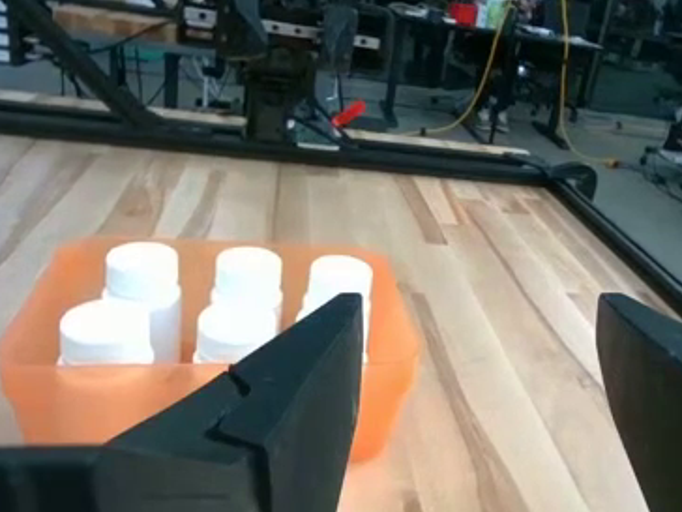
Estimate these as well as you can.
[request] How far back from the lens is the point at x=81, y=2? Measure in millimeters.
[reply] about 1634 millimeters
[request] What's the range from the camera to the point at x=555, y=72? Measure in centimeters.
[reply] about 399.4 centimeters
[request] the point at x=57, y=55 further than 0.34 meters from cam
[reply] yes
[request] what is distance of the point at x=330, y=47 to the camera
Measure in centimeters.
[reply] about 55.5 centimeters
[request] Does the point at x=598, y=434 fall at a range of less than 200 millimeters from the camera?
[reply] no
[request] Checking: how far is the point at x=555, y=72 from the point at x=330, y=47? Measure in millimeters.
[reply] about 3903 millimeters
